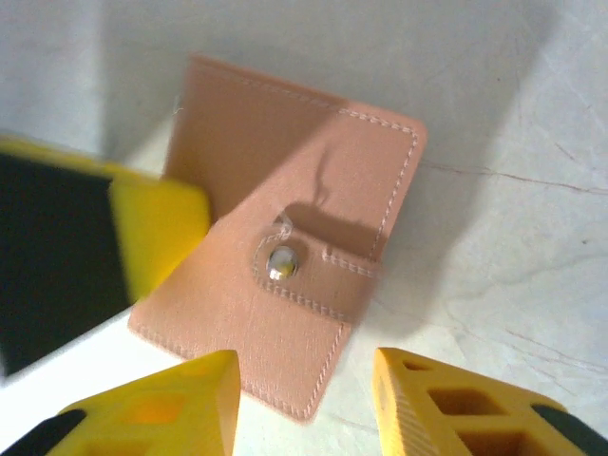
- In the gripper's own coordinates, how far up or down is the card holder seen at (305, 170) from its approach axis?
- up: 0.039 m
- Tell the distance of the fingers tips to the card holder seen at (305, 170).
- 0.056 m
